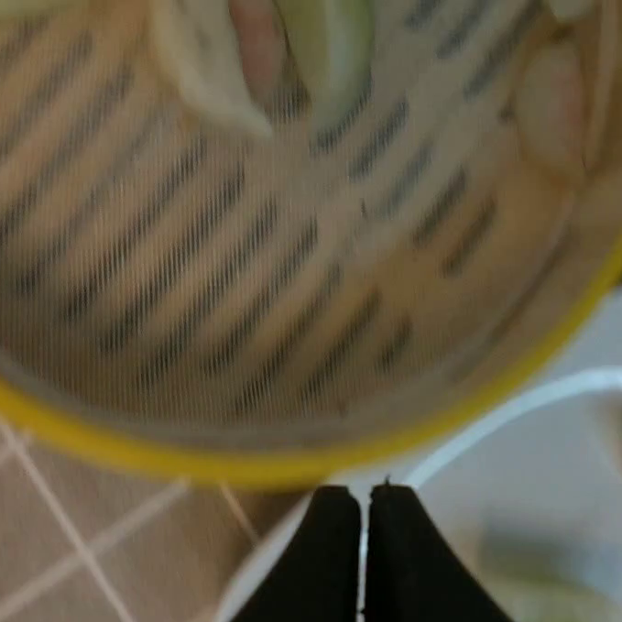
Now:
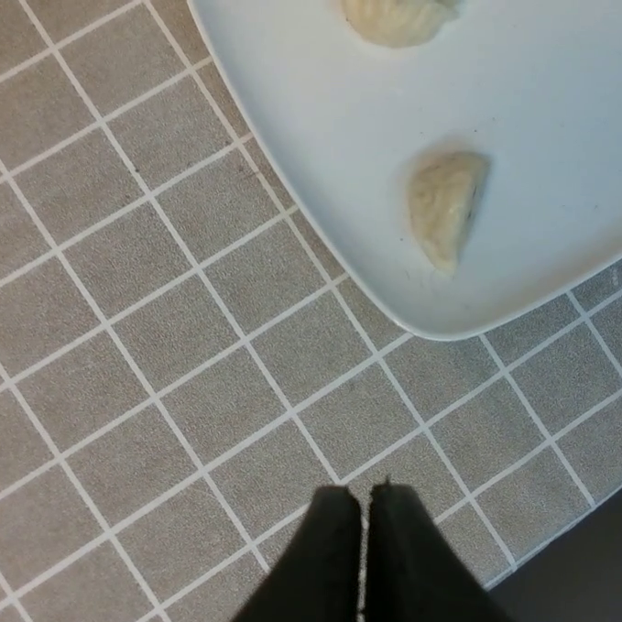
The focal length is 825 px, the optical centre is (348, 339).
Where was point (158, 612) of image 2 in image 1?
out of view
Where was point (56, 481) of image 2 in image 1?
out of view
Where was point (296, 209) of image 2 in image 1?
out of view
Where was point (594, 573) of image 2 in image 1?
out of view
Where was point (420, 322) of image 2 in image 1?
out of view
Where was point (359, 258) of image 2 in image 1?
out of view
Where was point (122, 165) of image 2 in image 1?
out of view
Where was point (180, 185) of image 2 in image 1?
out of view
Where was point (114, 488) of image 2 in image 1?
out of view
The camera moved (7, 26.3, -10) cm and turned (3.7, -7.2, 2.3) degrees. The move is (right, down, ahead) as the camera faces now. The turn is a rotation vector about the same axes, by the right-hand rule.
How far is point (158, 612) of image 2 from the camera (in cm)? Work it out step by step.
In image 1: out of view, so can't triangulate
Depth: about 36.2 cm
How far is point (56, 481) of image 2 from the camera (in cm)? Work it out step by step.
In image 1: out of view, so can't triangulate
Depth: about 36.1 cm
